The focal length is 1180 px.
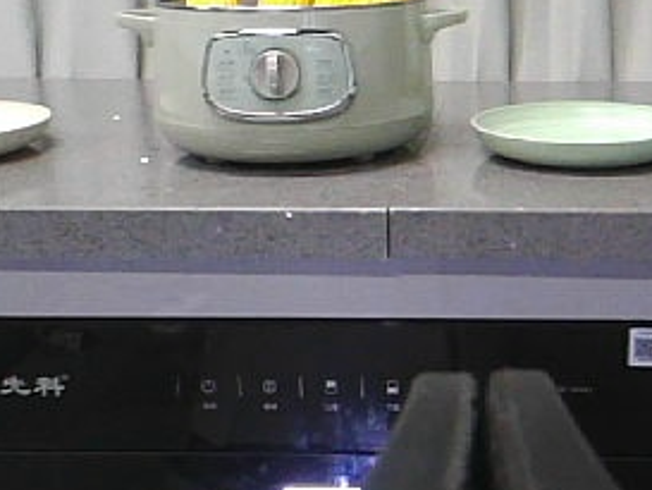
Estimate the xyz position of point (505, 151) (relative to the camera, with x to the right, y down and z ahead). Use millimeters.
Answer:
(150, -78, 987)

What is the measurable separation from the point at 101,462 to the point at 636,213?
1.527 feet

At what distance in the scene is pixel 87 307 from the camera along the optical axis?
950 millimetres

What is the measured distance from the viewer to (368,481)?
96 mm

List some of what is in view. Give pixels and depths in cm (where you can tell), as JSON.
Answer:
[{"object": "green plate", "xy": [581, 130]}, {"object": "grey-green pot", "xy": [290, 84], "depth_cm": 94.8}]

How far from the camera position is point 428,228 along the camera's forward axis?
34.34 inches

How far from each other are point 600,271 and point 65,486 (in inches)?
18.06

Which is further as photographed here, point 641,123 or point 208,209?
point 641,123

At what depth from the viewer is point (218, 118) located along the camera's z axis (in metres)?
0.980

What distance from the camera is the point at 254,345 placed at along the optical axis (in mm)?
937

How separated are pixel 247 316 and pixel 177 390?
84 millimetres

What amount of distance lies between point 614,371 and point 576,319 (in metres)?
0.052

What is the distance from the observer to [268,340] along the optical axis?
0.934 meters

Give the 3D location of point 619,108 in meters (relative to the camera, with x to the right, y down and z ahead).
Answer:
(0.278, -0.129, 1.097)

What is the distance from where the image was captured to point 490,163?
39.57 inches

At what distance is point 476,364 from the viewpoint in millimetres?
914

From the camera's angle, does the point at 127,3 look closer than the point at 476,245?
No

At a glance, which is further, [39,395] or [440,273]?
[39,395]
